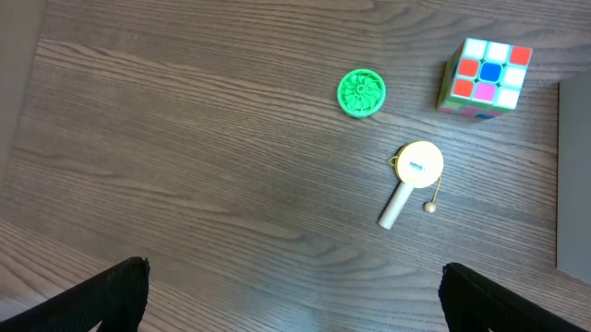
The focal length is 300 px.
Input: Moving the colorful cube at [486, 77] horizontally to reach the round green toy: right or left?
Output: Left.
Input: What direction should the gripper shift laterally to get farther from the handle?
Output: Left.
Input: Which is it in the photo: is the handle up or down from the round green toy?
Output: Down.
Input: If the robot picked up the handle and carried it over to the colorful cube at [486, 77], would it move up or down in the image?
Output: Up.
